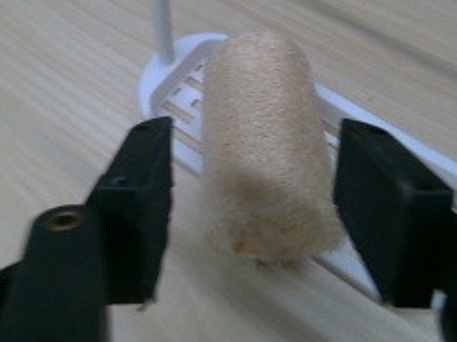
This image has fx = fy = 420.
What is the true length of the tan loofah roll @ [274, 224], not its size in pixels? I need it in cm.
It's about 8.5 cm long.
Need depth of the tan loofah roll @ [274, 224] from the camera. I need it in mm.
The tan loofah roll @ [274, 224] sits about 137 mm away.
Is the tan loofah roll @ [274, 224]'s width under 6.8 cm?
yep
